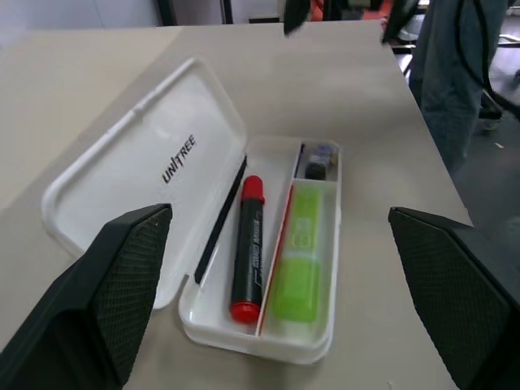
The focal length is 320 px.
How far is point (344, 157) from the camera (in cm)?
30.6
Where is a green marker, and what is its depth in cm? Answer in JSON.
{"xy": [296, 275], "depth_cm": 19.6}
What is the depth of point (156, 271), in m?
0.09
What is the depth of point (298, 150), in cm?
30.9
